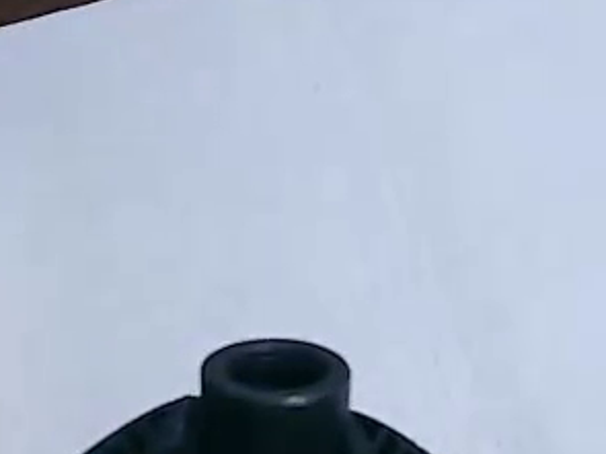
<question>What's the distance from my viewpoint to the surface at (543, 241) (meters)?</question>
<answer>0.248 m.</answer>
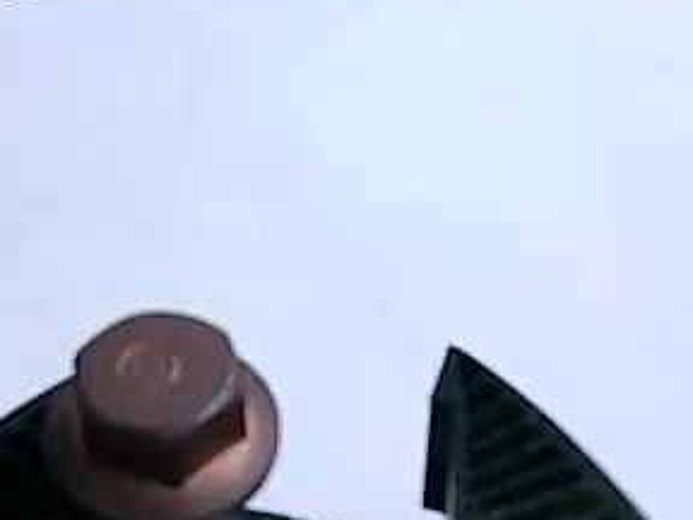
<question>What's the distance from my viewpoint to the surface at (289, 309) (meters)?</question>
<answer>0.326 m.</answer>
